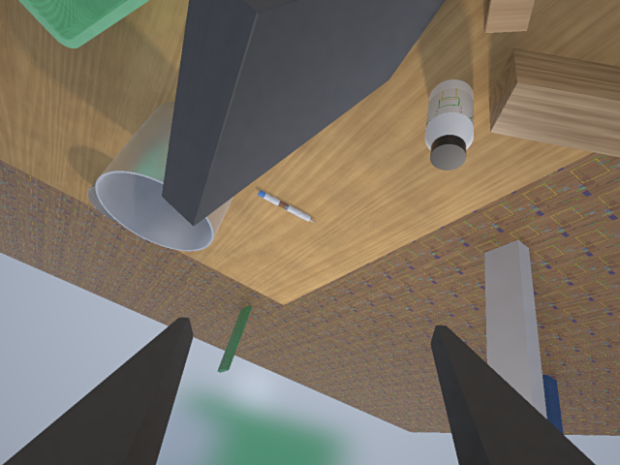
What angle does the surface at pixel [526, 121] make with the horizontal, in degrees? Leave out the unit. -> 0
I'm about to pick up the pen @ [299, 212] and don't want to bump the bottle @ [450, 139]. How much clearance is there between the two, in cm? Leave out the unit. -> 25.3
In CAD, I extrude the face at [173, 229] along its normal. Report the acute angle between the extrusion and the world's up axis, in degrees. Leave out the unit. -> 90
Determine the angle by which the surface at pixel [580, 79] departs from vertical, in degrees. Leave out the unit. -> 0
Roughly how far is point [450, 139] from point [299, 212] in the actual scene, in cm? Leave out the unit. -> 29.7
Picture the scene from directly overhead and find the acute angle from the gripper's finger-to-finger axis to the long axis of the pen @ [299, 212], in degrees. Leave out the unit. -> 27
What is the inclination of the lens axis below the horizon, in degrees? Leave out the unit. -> 35
